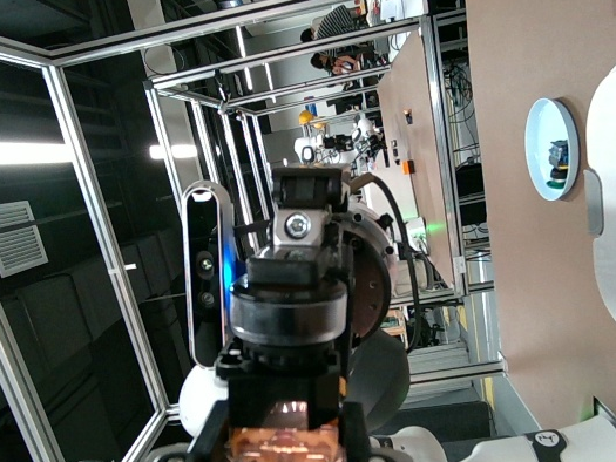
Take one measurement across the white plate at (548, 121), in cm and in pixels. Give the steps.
True size ≈ 17.9 cm
Opposite edges: (552, 100), (552, 199)
Size in the image = 199 - 100 = 99 px
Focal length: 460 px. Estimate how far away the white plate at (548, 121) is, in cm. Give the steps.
Distance from the camera = focal length * true size / size in the image = 460 * 17.9 / 99 = 83.2 cm
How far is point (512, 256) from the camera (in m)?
1.196
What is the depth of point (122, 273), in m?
1.468
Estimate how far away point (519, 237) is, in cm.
110.7
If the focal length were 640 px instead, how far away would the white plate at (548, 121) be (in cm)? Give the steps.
Distance from the camera = focal length * true size / size in the image = 640 * 17.9 / 99 = 115.7 cm
